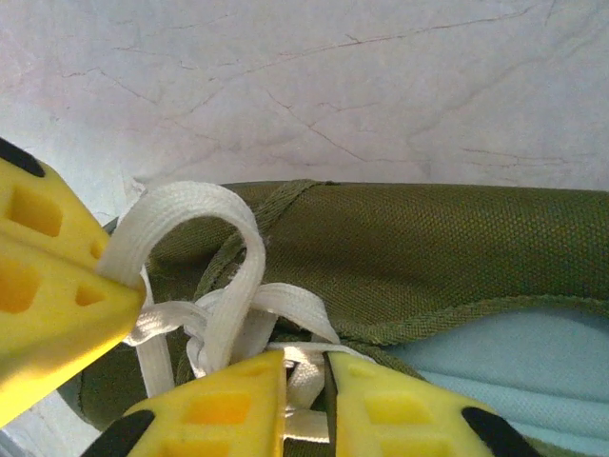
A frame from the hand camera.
Which would the camera see as farther away: pixel 123,257 or pixel 245,106? Tell me briefly.
Answer:
Pixel 245,106 is farther.
How far are pixel 123,257 and pixel 245,106 from each other, in cm? Tell me briefly.
Answer:
It comes to 11.9 centimetres.
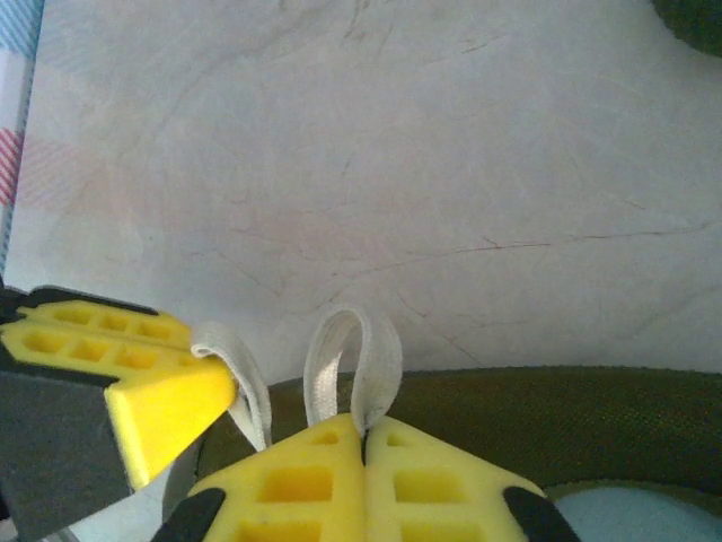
Which would the camera see as farther away: pixel 667,143 or pixel 363,136? Tell me briefly.
Answer:
Pixel 363,136 is farther.
How far are pixel 443,194 and pixel 363,136 from each other, in cm? Tell me briefly.
Answer:
It comes to 5.1 centimetres.
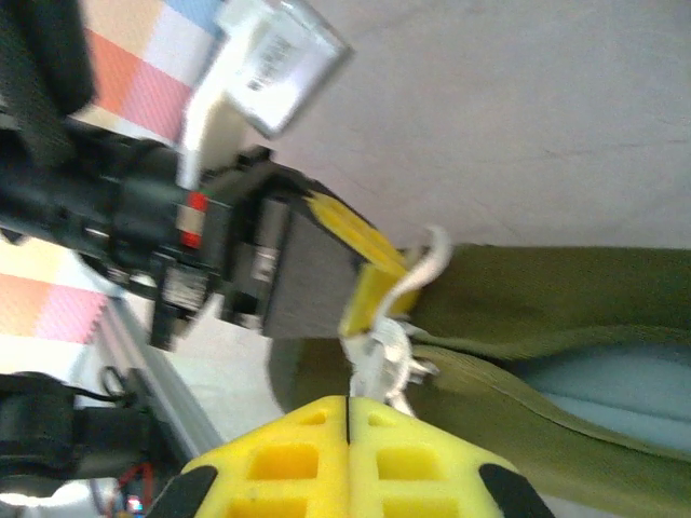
How far are pixel 567,383 and pixel 286,19 from each other, in cm? Tell me briefly.
Answer:
It comes to 15.4 centimetres.
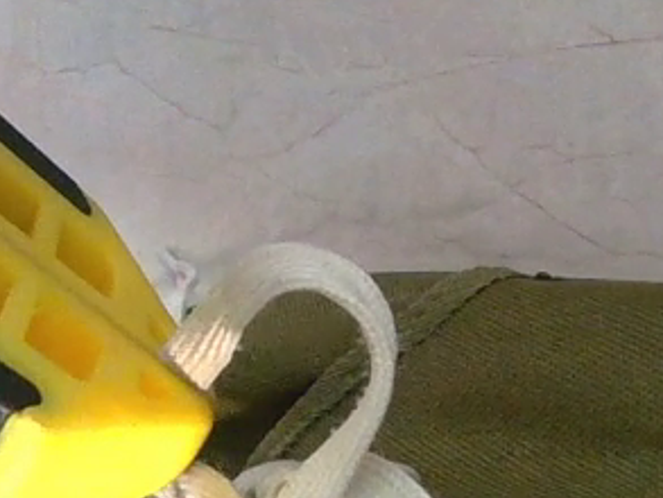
How far are pixel 66,363 and pixel 634,453 from each other, in cm? Tell me briefly.
Answer:
It comes to 8.1 centimetres.
